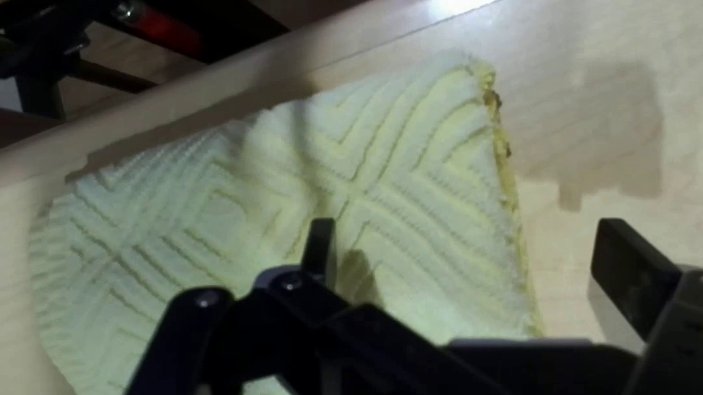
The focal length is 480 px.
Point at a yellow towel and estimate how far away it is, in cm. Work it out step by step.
Location: (245, 211)
Opposite edges: (32, 288), (516, 188)
Apparent size = sqrt((516 - 32)**2 + (288 - 188)**2) = 494 px
Real size ~ 21.1 cm
Distance from the camera = focal length * real size / apparent size = 480 * 21.1 / 494 = 20.5 cm
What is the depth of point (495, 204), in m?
0.171
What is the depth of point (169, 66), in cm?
109.7
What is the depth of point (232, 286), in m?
0.189
